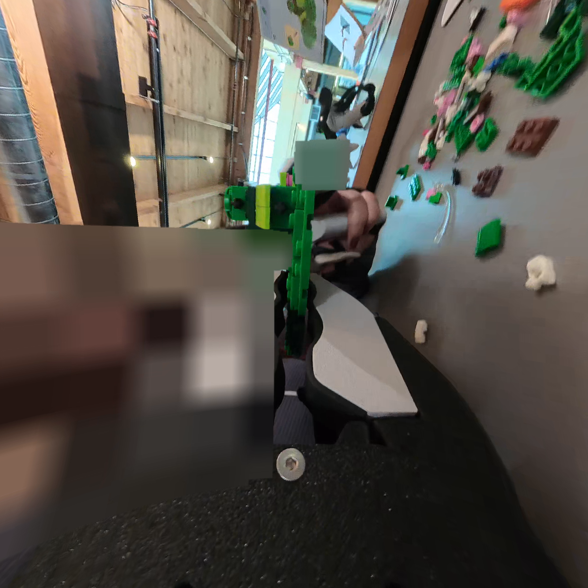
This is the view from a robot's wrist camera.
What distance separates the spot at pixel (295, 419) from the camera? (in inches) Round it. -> 10 inches
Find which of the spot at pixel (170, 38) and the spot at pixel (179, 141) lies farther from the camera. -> the spot at pixel (179, 141)
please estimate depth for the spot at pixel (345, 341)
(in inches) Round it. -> 3 inches
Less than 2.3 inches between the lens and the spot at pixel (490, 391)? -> no
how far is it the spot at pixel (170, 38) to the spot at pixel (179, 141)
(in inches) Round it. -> 48 inches
